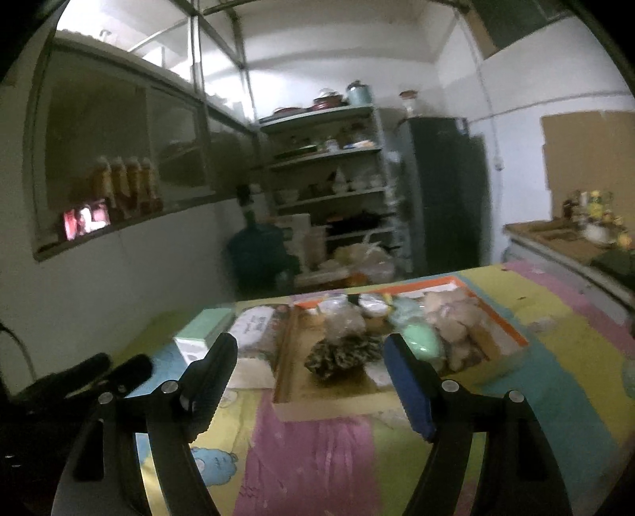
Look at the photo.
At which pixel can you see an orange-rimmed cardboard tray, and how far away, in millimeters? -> x=498, y=320, 258 millimeters
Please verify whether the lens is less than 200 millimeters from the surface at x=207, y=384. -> yep
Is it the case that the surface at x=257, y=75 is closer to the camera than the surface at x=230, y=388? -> nope
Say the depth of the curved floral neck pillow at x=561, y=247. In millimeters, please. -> I'd need a view that shows the curved floral neck pillow, and this one doesn't.
